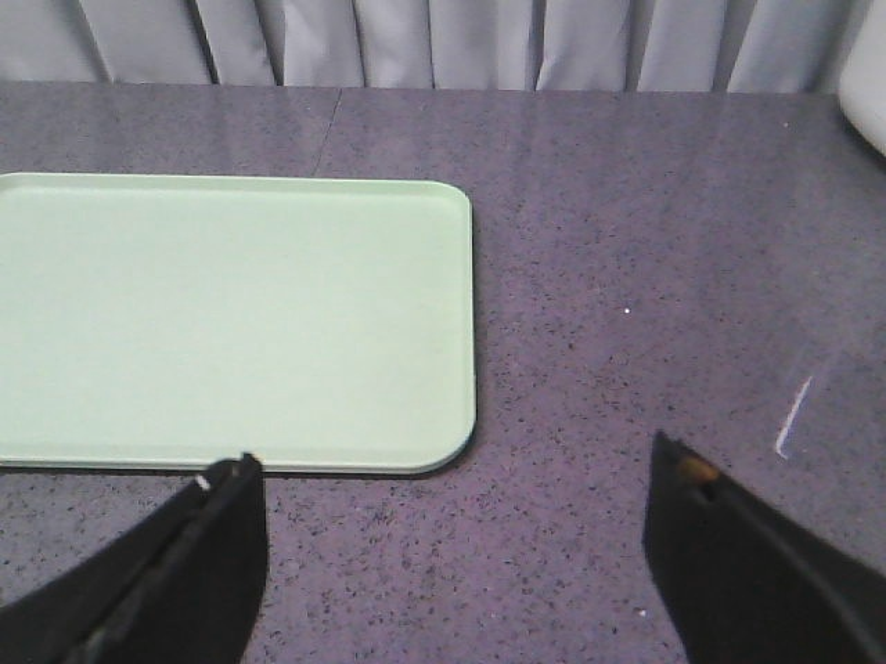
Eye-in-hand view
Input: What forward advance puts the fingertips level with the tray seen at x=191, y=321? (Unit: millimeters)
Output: about 294 millimeters
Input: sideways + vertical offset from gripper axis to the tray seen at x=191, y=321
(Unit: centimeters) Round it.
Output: 16 centimeters left / 8 centimeters down
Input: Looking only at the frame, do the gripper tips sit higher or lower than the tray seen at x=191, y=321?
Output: lower
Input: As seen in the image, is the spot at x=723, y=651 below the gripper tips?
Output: yes
